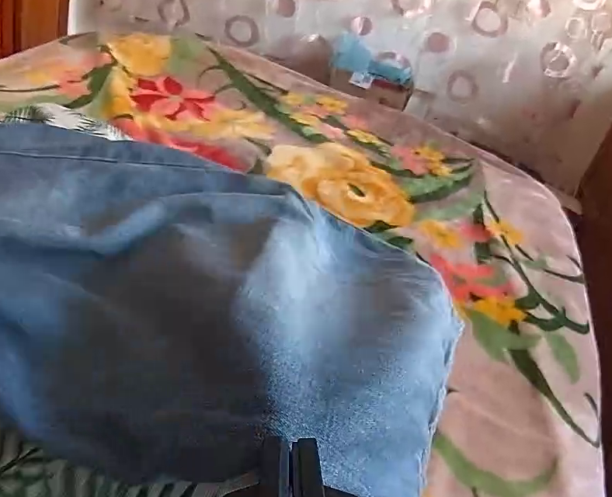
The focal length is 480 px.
depth reading for the spot at pixel (540, 161) = 1.92 m
the spot at pixel (162, 325) camera depth = 0.16 m
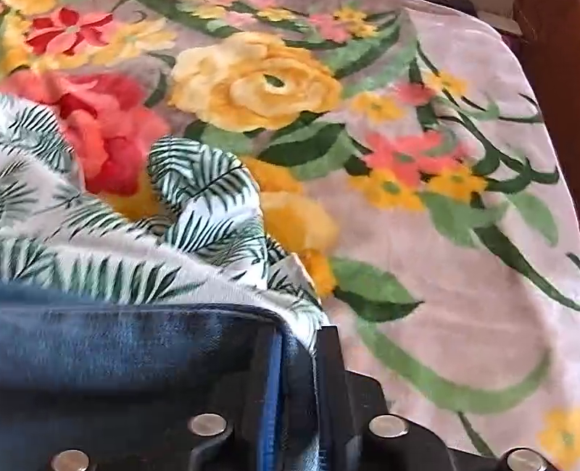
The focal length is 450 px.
depth reading for the spot at pixel (163, 31) = 0.80 m
the spot at pixel (423, 53) camera depth = 0.83 m
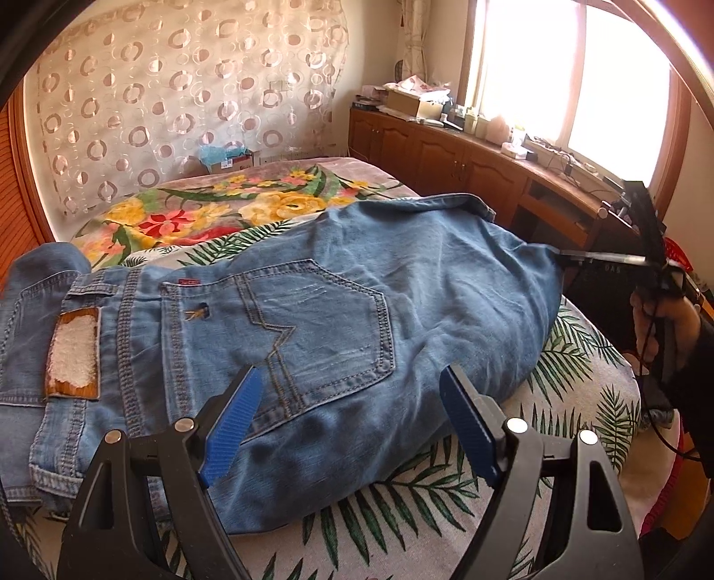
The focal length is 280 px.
depth reading for the spot at pixel (558, 391) = 0.19 m
the spot at pixel (226, 129) camera depth = 1.49 m
